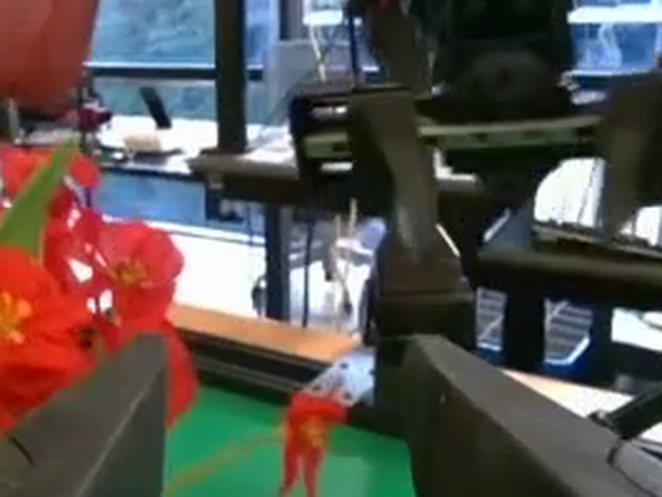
Query: Seen from the camera, which is farther off, pixel 353,408 or pixel 208,98?
A) pixel 353,408
B) pixel 208,98
Result: B
Query: Seen from the camera, which is farther off, pixel 326,183 or pixel 46,26?
A) pixel 46,26
B) pixel 326,183
Result: B
Query: Seen from the camera, which is farther off, pixel 38,383 or pixel 323,388?
A) pixel 323,388
B) pixel 38,383
Result: A
Query: distance pixel 46,26 and pixel 283,73
A) 323.6 centimeters
B) 660.2 centimeters
Result: A
Query: what depth is pixel 283,73 at
A) 497.8 centimeters
B) 336.7 centimeters
Result: B
Query: distance from pixel 208,98 to pixel 38,383?
A) 237.6 centimeters
B) 369.9 centimeters
Result: B
